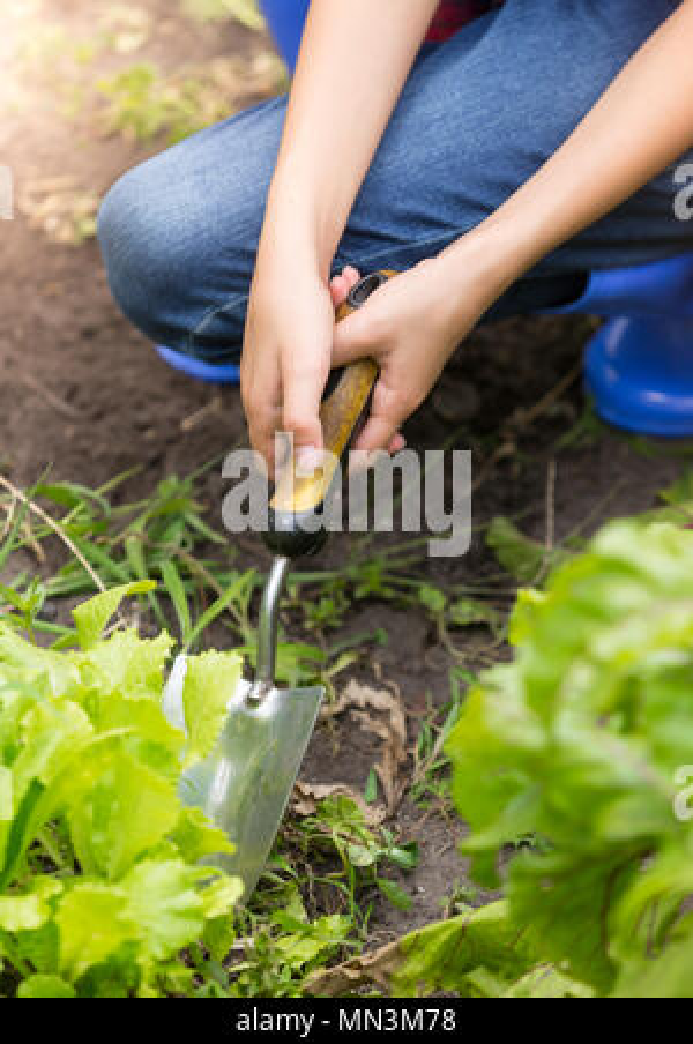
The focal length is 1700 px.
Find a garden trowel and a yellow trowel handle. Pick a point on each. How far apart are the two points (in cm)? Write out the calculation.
Garden trowel: at (257, 703), depth ≈ 82.0 cm
Yellow trowel handle: at (336, 442), depth ≈ 81.0 cm
Gap across the image ≈ 13.1 cm
Depth gap = 82.0 - 81.0 = 1.0 cm
Straight-line distance = sqrt(gap across the image^2 + depth gap^2) = sqrt(13.1^2 + 1.0^2) = 13.1 cm
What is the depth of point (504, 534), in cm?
100.5
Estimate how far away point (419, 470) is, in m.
1.05
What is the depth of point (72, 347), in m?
1.13
